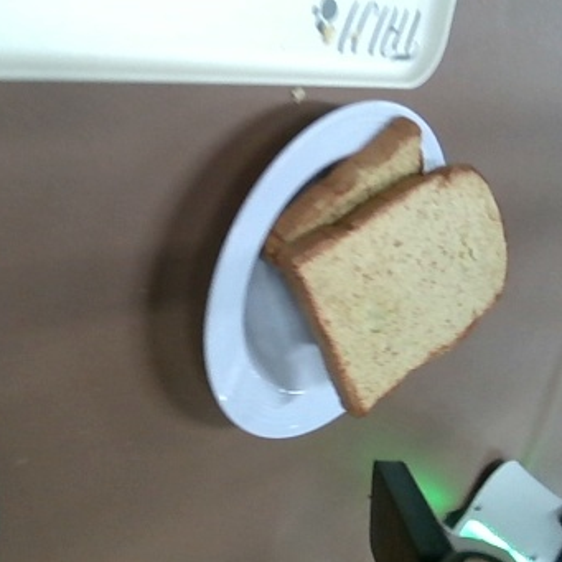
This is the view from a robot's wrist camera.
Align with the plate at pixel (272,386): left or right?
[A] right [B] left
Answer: A
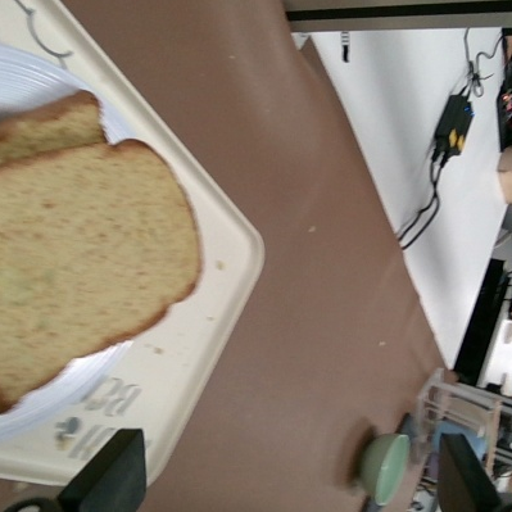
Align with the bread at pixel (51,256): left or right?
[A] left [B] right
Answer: A
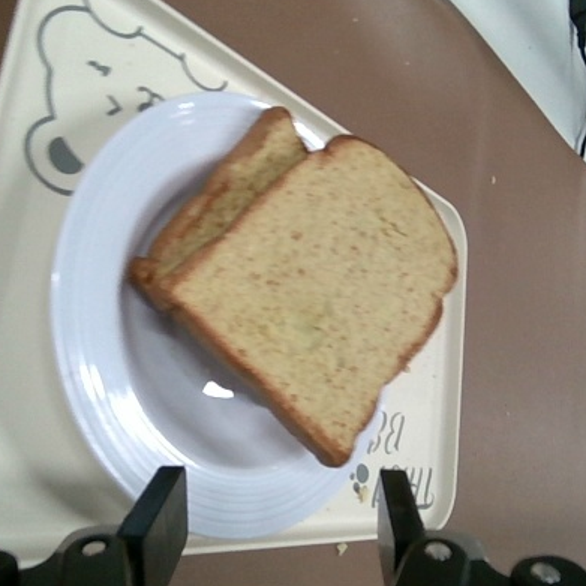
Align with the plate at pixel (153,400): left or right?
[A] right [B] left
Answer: B
